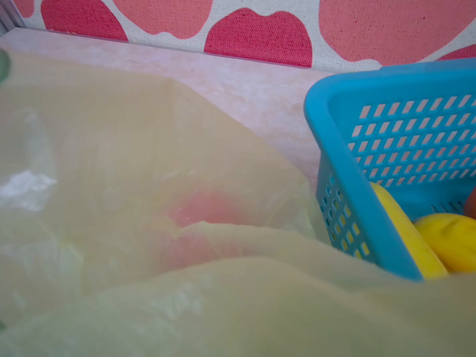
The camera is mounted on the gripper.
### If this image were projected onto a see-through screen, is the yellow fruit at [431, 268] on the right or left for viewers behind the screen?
Left.

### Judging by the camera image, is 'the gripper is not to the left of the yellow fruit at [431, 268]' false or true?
False.

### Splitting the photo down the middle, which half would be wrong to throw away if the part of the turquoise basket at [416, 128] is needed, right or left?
Right.

